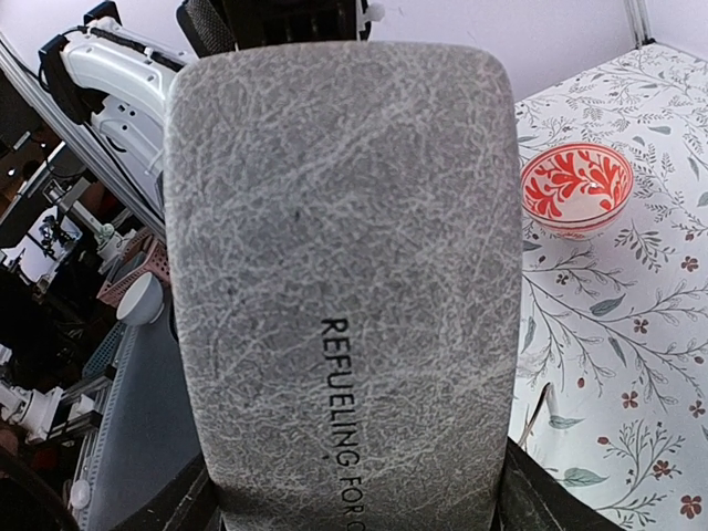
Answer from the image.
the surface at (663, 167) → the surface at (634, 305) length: 0.18 m
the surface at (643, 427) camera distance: 0.19 m
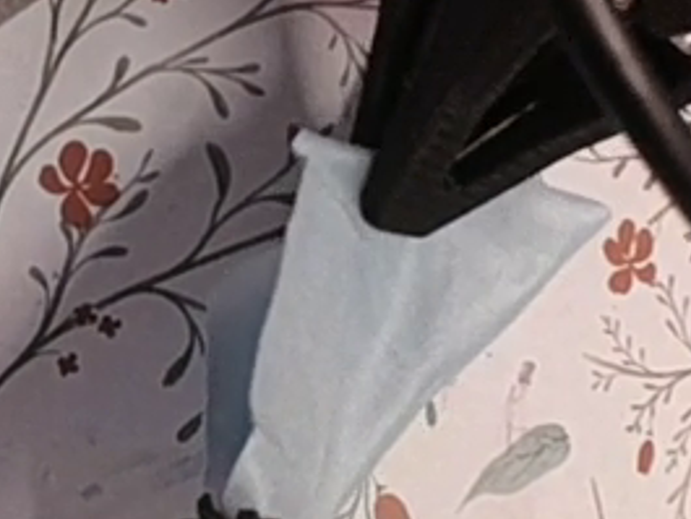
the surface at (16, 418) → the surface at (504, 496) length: 0.10 m
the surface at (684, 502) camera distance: 0.21 m
